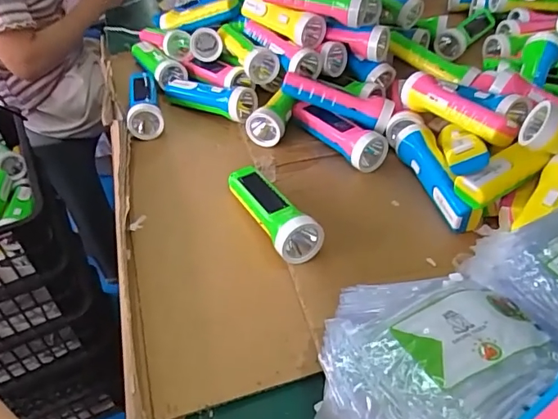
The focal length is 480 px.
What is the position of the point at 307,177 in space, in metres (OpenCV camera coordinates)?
(0.039, -0.044, 0.658)

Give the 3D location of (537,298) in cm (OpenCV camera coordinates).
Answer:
(21.6, 7.4, 40.1)

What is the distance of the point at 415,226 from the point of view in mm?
584

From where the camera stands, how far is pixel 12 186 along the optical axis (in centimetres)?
95.2

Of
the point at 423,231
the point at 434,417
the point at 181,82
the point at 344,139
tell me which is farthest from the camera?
the point at 181,82

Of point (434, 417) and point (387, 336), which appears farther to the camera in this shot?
point (387, 336)

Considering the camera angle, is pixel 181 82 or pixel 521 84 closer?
pixel 521 84

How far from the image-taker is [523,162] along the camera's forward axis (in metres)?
0.549

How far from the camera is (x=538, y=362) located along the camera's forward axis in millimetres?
363

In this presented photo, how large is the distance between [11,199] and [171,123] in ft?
1.186

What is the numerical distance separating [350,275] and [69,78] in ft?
2.964

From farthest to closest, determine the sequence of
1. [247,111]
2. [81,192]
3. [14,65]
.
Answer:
[81,192], [14,65], [247,111]

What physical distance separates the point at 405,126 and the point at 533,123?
171mm

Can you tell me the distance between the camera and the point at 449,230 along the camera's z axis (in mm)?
571

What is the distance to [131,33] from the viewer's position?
1.038 metres

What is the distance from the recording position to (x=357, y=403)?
38.7 cm

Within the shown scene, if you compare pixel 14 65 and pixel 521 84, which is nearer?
pixel 521 84

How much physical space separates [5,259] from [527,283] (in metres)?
0.791

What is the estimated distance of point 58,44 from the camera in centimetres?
131.1

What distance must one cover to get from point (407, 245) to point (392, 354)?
195mm

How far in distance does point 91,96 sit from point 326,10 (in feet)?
2.272

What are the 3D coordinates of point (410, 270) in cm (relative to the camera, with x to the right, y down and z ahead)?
(15.2, 7.0, 55.5)

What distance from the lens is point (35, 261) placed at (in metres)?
0.837
